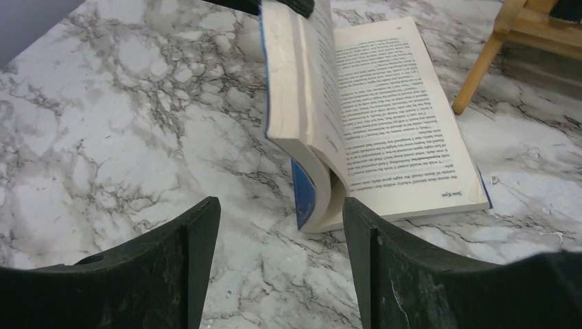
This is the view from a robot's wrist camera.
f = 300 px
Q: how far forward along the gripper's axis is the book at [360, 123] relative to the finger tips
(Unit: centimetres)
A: 12.0 cm.
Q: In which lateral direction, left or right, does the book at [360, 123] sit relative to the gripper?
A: Right.
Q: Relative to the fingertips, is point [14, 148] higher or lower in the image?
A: Higher.
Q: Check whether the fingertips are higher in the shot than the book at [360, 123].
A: No.
